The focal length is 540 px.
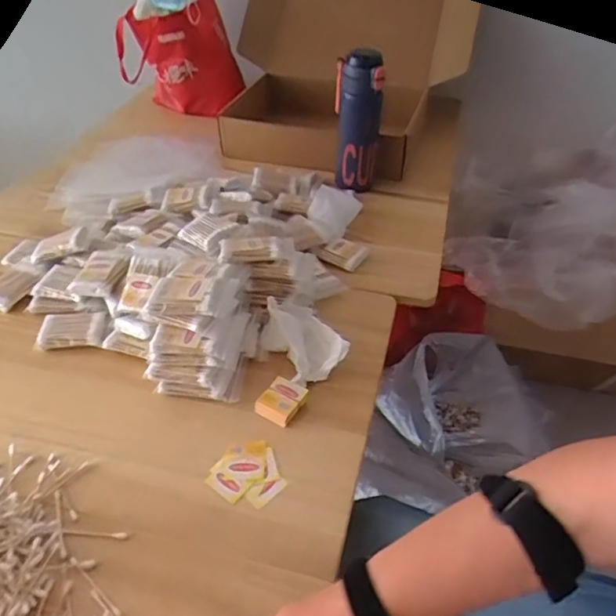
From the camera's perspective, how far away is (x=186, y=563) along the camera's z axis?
46.8 centimetres

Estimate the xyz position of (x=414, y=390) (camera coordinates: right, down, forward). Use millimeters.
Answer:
(203, 157, 1017)

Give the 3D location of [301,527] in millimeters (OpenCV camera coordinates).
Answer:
(-6, 201, 492)

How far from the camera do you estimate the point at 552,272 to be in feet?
3.328

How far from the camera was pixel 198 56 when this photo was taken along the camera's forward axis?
3.722 feet

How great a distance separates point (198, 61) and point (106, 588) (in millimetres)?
1027

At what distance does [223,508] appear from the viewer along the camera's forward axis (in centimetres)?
50.5

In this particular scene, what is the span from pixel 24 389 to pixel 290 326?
31.0cm

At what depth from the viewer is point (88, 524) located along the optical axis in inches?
19.35

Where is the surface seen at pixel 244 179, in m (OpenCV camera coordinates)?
(-0.111, -0.222, 0.931)

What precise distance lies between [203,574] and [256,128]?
0.769 m

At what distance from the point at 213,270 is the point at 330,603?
39.4 centimetres

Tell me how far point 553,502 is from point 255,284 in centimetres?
43.8

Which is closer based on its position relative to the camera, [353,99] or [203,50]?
[353,99]

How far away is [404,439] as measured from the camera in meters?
0.976

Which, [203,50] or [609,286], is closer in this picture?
[609,286]

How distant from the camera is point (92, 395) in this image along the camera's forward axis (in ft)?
1.989

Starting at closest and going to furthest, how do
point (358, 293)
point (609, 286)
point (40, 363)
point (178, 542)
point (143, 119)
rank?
point (178, 542)
point (40, 363)
point (358, 293)
point (609, 286)
point (143, 119)

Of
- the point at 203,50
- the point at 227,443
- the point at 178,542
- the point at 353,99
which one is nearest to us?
the point at 178,542

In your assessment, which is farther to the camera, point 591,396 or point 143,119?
point 143,119

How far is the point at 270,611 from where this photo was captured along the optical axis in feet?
1.425

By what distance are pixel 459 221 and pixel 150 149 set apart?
650mm

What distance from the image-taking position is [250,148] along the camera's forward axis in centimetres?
104.0
